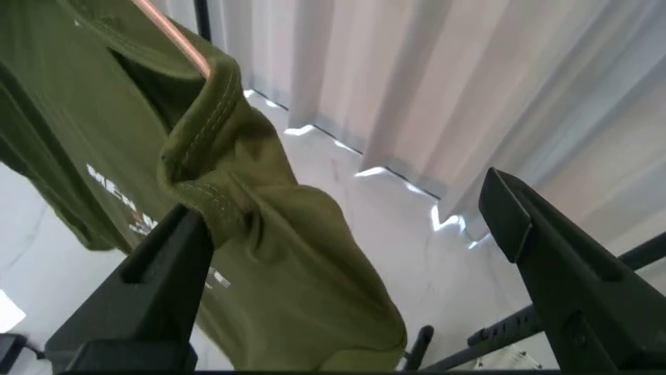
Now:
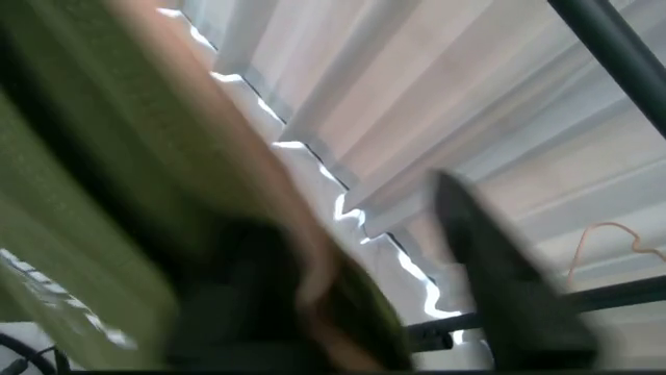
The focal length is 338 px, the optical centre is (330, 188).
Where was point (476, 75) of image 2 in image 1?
[534, 44]
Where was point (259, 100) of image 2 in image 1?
[334, 141]
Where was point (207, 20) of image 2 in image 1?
[275, 88]
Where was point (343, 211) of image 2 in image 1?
[441, 221]
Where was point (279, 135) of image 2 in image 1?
[359, 166]
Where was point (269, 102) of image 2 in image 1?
[342, 140]
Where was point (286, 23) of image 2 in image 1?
[339, 66]
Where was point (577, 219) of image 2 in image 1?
out of view
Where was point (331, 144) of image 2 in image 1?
[410, 159]
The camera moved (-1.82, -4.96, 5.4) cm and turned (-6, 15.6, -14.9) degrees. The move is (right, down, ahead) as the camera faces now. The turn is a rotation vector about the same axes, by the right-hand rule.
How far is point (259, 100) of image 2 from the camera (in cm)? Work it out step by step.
Match in image 1: (334, 141)
Lens distortion: small
Without the rotation = (334, 141) rotated by (6, -15.6, 14.9) degrees = (258, 93)
Parallax in y = 93 − 100 = -7 px, too small to triangulate
Estimated depth ≈ 151.6 cm
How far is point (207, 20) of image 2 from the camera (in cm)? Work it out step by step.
Match in image 1: (275, 88)
Lens distortion: small
Without the rotation = (275, 88) rotated by (6, -15.6, 14.9) degrees = (207, 14)
Parallax in y = 14 − 20 = -6 px, too small to triangulate
Estimated depth ≈ 144.9 cm
